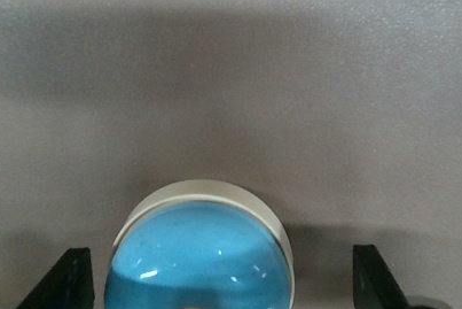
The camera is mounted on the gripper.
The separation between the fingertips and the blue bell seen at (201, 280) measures 42mm.
